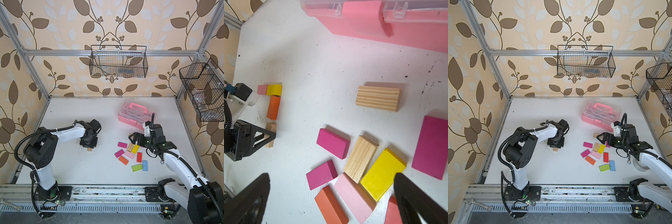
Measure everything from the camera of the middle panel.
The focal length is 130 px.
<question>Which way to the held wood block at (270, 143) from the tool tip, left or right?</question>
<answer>left</answer>
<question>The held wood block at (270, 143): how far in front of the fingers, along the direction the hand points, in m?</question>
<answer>0.197m</answer>
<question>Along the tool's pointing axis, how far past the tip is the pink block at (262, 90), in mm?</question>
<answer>308mm</answer>
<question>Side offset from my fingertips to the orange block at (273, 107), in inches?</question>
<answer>left 6.1in</answer>
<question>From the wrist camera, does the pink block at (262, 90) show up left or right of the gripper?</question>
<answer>left</answer>
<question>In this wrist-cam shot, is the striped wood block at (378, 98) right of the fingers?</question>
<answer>yes</answer>
